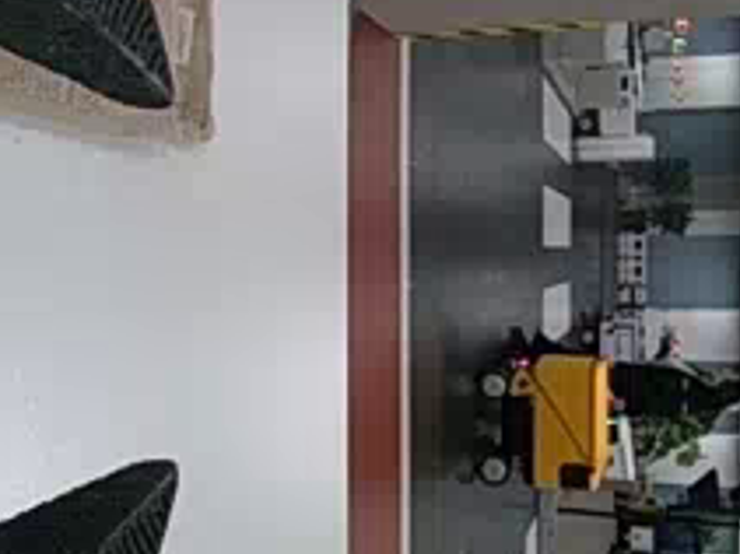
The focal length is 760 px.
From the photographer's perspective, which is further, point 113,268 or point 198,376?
point 198,376

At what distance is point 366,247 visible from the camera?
2.822 metres

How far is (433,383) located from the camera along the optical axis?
3684 mm

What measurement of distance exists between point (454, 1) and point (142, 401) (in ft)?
7.897

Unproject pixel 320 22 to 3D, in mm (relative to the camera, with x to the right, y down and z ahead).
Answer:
(-33, -180, 548)

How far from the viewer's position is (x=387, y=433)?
3.071 m

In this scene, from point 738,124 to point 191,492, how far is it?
1135.4cm

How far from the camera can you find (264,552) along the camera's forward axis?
48.4cm

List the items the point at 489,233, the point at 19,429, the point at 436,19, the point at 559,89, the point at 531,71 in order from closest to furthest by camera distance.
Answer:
the point at 19,429
the point at 436,19
the point at 489,233
the point at 531,71
the point at 559,89

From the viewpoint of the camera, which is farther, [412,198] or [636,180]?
[636,180]

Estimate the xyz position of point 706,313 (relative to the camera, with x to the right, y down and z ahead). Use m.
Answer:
(5.135, 0.562, 11.049)

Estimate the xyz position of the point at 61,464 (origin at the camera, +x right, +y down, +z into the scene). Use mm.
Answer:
(-126, 78, 332)

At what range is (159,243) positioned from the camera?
38.9cm

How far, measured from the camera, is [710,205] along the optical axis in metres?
10.575

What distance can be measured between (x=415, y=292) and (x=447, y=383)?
2.383 feet

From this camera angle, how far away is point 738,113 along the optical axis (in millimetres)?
10189

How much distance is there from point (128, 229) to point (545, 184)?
6.670 m

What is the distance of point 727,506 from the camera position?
20.043ft

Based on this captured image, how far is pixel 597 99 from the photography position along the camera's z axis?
28.356 ft

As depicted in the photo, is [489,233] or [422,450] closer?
[422,450]

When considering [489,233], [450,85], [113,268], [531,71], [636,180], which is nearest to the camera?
[113,268]

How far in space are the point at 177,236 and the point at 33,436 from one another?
123 millimetres

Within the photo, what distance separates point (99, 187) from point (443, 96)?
3.526 m
